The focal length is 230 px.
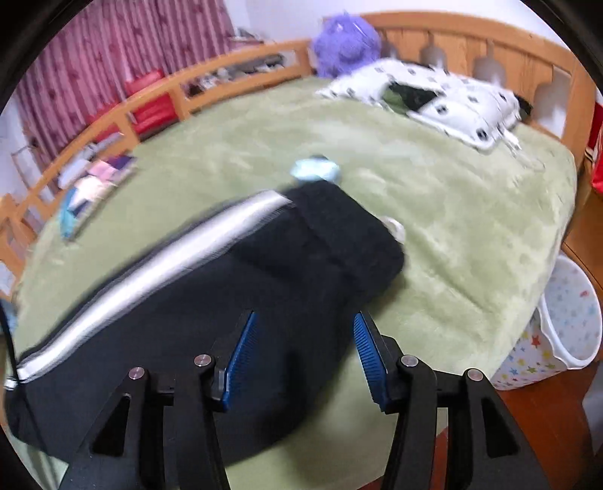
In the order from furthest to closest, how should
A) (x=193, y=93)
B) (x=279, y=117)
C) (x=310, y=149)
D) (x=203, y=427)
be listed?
(x=193, y=93)
(x=279, y=117)
(x=310, y=149)
(x=203, y=427)

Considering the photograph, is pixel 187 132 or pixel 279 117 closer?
pixel 279 117

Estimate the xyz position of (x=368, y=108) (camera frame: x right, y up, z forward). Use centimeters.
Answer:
(17.7, 42.1, 55.1)

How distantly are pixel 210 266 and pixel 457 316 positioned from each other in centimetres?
23.1

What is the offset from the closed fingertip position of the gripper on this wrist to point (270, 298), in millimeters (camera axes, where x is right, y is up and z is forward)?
(-29, 3, 52)

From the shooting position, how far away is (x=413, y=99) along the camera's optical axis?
0.46 m

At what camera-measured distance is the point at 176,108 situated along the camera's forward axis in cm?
76.9

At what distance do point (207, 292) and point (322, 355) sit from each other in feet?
0.37

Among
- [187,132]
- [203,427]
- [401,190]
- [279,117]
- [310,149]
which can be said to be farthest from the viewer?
[187,132]

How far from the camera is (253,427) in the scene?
0.13m

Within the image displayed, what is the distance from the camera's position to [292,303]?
0.18 metres

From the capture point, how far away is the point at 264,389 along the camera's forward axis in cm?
14.1

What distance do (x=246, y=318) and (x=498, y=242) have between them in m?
0.27

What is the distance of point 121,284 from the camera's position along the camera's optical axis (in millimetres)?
221

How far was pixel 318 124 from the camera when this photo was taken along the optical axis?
49.8 centimetres

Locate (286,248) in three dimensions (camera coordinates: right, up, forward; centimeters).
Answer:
(-1.6, 0.7, 19.4)

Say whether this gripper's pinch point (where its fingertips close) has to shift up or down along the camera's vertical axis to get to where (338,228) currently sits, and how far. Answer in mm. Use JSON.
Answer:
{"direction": "up", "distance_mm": 60}

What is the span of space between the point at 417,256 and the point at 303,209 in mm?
122

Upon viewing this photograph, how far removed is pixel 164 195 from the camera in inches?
16.24

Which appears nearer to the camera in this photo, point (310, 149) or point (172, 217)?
point (172, 217)

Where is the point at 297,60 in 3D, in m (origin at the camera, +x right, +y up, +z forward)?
(-0.045, 1.013, 0.888)

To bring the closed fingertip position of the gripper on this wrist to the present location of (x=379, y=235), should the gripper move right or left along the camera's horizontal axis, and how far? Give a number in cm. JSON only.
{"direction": "right", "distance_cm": 5.9}

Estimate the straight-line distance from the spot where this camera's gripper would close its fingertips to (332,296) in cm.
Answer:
4.6

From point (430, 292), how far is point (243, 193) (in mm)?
290

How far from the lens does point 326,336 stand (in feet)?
0.54

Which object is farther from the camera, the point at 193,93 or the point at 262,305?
the point at 193,93

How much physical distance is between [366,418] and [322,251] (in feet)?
0.45
